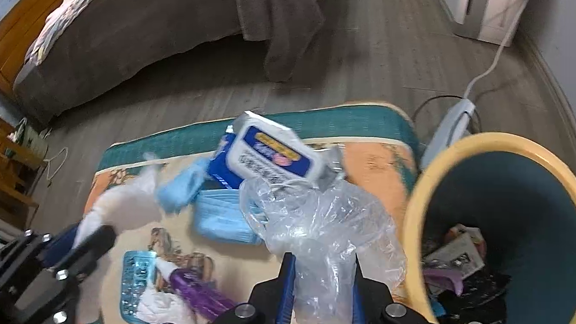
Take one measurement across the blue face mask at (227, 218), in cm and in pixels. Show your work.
Actual size ≈ 5.2 cm
Opposite edges: (227, 241), (229, 189)
Apparent size = √((229 - 227)² + (241 - 189)²) = 52 px
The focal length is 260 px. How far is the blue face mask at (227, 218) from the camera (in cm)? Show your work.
Depth = focal length × actual size / apparent size = 260 × 5.2 / 52 = 26.0 cm
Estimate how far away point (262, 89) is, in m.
0.677
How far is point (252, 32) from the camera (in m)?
0.523
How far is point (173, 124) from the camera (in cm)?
69.0
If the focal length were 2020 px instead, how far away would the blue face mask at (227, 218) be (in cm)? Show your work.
Depth = focal length × actual size / apparent size = 2020 × 5.2 / 52 = 202.0 cm
